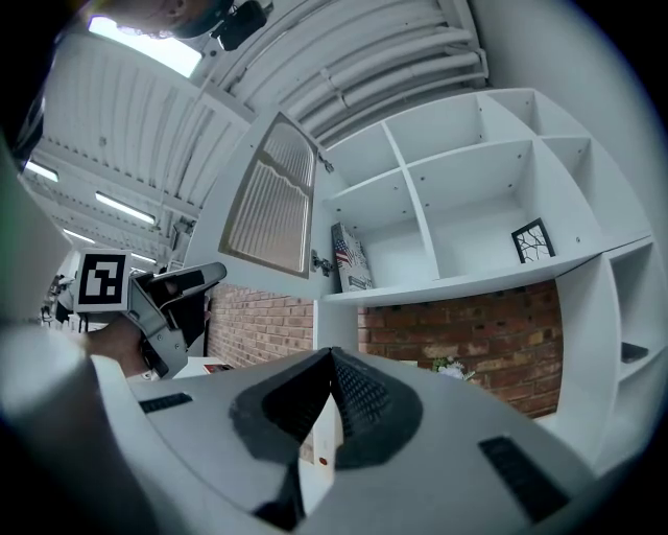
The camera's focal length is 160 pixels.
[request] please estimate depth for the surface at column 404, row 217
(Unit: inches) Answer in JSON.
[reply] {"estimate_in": 21.5}
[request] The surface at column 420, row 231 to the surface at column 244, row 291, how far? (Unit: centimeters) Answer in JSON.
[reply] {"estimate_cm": 132.9}
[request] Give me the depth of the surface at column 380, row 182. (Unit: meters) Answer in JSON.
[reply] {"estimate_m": 0.402}
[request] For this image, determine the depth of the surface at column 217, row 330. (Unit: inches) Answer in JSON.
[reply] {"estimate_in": 55.9}
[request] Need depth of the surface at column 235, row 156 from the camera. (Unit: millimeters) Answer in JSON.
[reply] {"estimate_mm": 261}
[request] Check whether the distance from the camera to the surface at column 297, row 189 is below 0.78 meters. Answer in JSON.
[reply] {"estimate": true}
